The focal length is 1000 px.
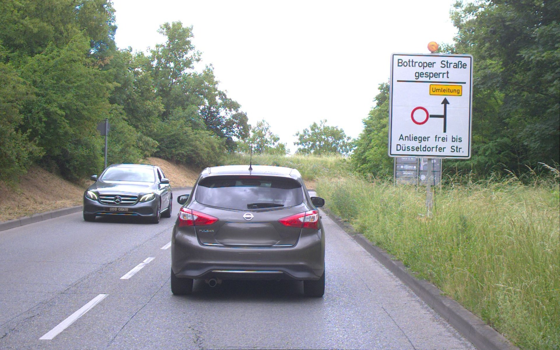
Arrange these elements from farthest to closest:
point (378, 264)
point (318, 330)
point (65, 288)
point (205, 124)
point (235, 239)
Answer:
point (205, 124), point (378, 264), point (65, 288), point (235, 239), point (318, 330)

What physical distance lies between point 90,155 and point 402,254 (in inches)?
1014

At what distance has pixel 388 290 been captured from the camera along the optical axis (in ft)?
41.3

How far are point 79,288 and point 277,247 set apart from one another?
9.35 ft

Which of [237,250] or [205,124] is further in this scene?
[205,124]

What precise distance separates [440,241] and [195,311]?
362cm

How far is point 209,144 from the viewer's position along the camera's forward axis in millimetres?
68880

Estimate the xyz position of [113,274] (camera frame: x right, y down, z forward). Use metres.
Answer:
(-2.25, 1.40, 13.65)

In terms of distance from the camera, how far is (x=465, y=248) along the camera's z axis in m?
11.4

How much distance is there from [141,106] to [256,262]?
46.5m

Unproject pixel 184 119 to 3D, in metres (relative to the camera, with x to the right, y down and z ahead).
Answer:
(-6.69, -3.68, 71.47)

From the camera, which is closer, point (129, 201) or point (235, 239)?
point (235, 239)

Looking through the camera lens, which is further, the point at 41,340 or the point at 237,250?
the point at 237,250

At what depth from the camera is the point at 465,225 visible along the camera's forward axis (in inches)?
446

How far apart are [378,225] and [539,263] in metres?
12.2

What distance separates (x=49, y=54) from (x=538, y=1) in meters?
16.8

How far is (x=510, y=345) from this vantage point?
7.90 meters

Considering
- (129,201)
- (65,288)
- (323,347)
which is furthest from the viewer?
(129,201)

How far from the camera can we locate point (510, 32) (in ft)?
94.4

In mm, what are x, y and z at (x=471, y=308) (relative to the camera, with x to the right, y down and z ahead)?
(1887, 1327, 9738)

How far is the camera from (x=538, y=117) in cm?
3008

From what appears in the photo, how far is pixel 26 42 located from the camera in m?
32.5

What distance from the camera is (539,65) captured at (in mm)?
31237
